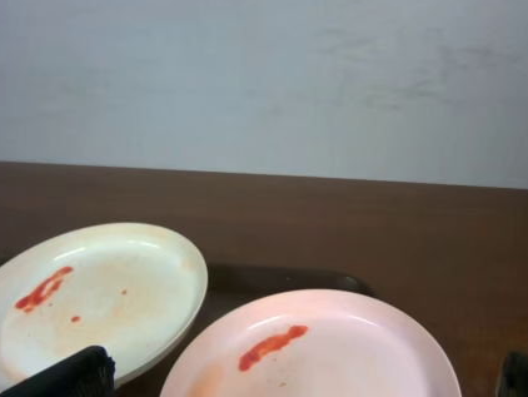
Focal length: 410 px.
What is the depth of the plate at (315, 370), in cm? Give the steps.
True size ≈ 18.9 cm
Edges: (173, 368), (452, 368)
Size in the image = 452 - 173 = 279 px
Distance = focal length · true size / size in the image = 410 · 18.9 / 279 = 27.8 cm
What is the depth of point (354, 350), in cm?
31.0
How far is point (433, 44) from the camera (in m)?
0.539
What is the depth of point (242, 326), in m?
0.315
